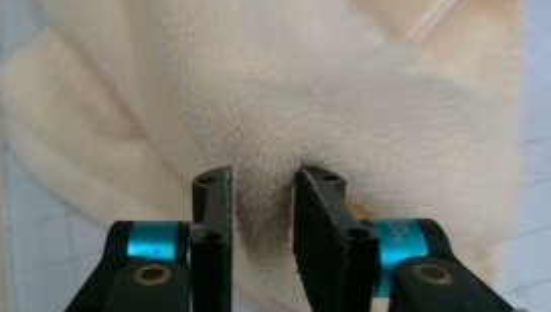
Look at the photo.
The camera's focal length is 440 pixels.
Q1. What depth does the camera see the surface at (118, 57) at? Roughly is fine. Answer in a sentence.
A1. The surface at (118, 57) appears at a camera distance of 17 centimeters.

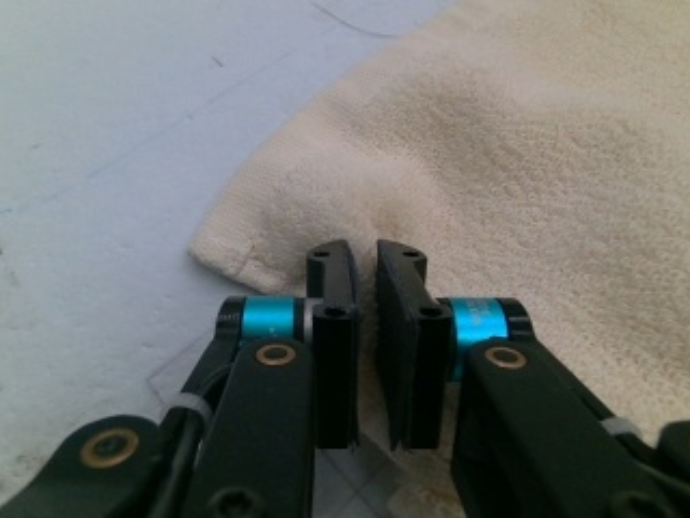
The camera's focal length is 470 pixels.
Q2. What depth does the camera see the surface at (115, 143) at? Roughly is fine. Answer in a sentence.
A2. The surface at (115, 143) appears at a camera distance of 13 centimeters.

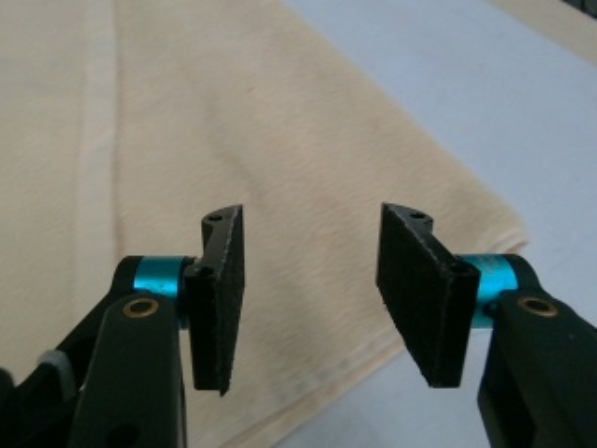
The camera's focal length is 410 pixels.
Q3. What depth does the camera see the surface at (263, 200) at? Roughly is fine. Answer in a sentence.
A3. The surface at (263, 200) appears at a camera distance of 19 centimeters.

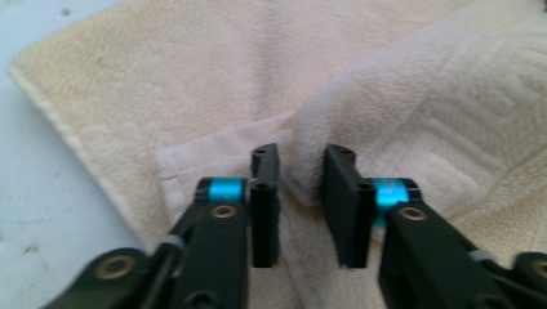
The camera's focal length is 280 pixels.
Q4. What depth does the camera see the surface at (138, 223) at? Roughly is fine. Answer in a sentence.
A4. The surface at (138, 223) appears at a camera distance of 10 centimeters.

